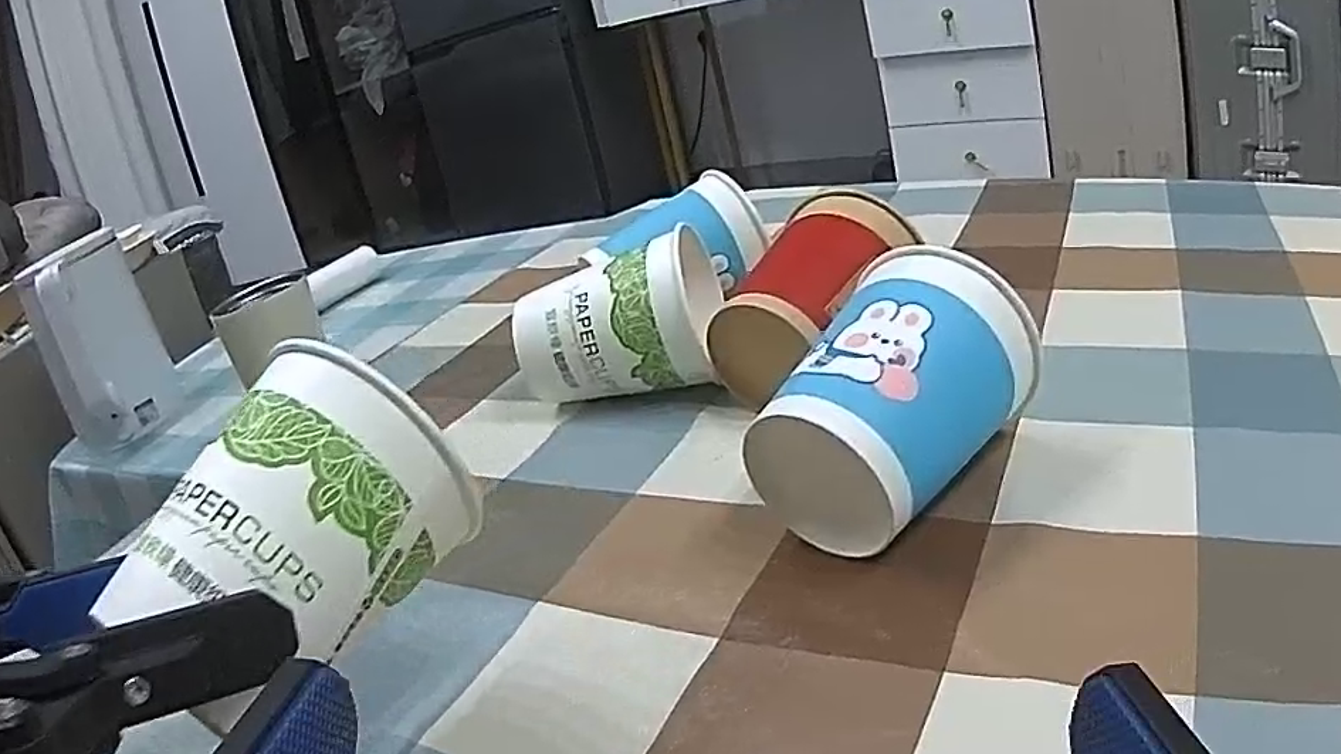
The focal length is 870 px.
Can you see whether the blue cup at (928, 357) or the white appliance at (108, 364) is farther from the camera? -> the white appliance
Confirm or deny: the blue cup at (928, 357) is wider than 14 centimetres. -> no
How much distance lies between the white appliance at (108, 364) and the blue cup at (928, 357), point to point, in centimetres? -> 89.4 centimetres
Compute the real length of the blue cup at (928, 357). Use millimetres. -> 107 millimetres
